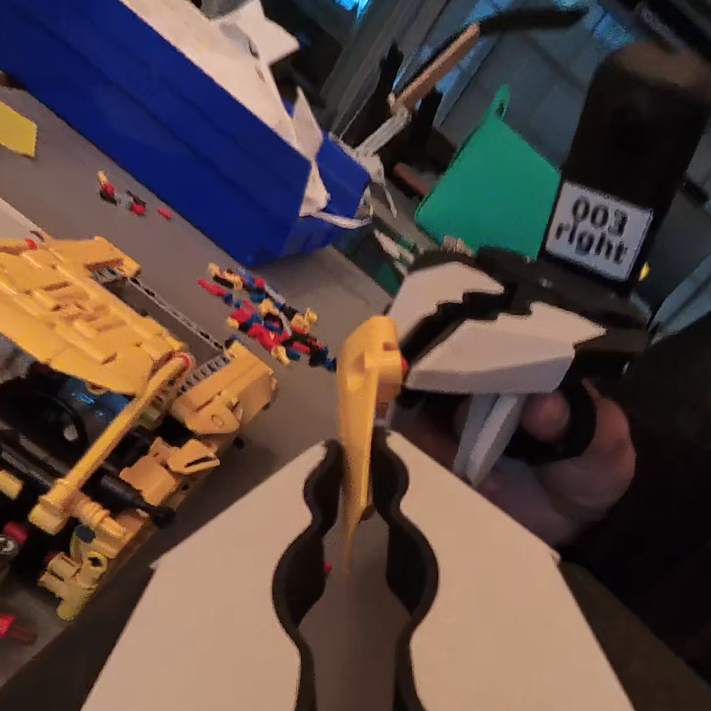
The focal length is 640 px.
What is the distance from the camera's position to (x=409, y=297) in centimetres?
20.7

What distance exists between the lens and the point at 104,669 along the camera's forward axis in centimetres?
7.2

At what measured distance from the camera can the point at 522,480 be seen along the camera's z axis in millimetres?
276

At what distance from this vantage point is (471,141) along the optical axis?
1483mm

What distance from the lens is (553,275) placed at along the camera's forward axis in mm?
284

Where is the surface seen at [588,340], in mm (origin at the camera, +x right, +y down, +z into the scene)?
(76, -2, 215)

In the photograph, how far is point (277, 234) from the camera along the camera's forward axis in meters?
0.562

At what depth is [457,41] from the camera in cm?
154.8

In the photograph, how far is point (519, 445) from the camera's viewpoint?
0.239m

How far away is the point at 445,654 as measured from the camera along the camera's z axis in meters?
0.074

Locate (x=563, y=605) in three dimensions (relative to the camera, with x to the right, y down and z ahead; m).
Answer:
(0.029, 0.035, 0.082)
